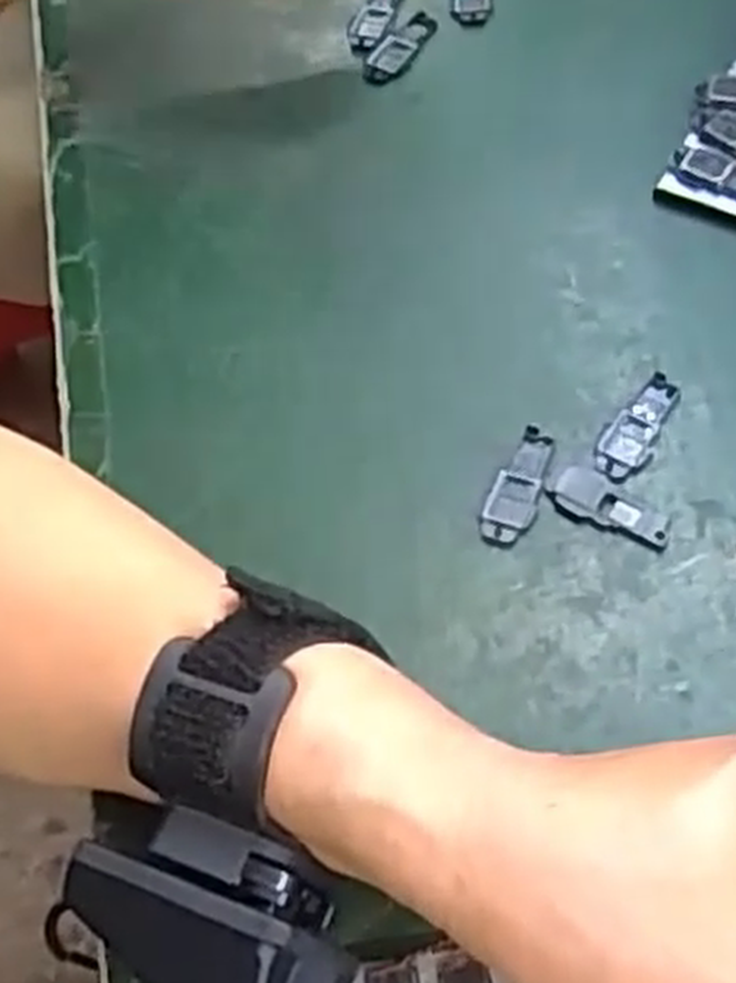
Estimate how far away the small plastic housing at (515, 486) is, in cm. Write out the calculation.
Opposite edges: (548, 436), (490, 544)
Real span: about 3.7 cm
Span in the image = sqrt((548 - 490)^2 + (544 - 436)^2) = 123 px
Focal length: about 1170 px
Distance = focal length * real span / span in the image = 1170 * 3.7 / 123 = 35.2 cm
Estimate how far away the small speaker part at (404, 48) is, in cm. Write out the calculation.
Opposite edges: (428, 16), (368, 82)
Real span: about 3.5 cm
Span in the image = sqrt((428 - 368)^2 + (82 - 16)^2) = 89 px
Distance = focal length * real span / span in the image = 1170 * 3.5 / 89 = 46.0 cm
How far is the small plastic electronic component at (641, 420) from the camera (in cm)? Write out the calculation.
Opposite edges: (678, 387), (601, 473)
Real span: about 3.6 cm
Span in the image = sqrt((678 - 601)^2 + (473 - 387)^2) = 115 px
Distance = focal length * real span / span in the image = 1170 * 3.6 / 115 = 36.6 cm
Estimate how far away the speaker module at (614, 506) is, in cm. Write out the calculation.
Opposite edges: (556, 475), (667, 545)
Real span: about 3.9 cm
Span in the image = sqrt((667 - 556)^2 + (545 - 475)^2) = 131 px
Distance = focal length * real span / span in the image = 1170 * 3.9 / 131 = 34.8 cm
